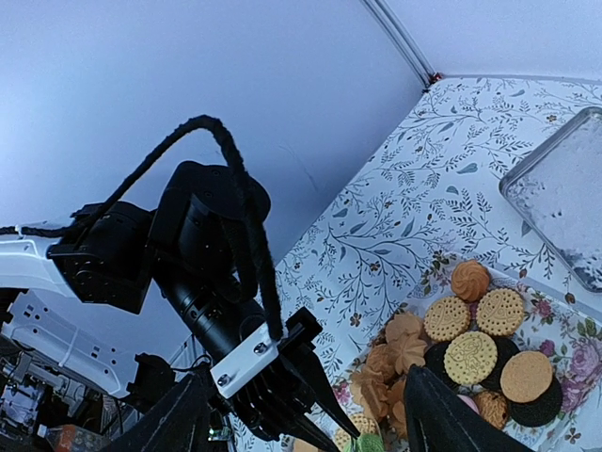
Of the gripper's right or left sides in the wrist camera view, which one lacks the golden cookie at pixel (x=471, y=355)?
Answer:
Left
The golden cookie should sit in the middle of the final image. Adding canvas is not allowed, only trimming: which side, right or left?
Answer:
Left
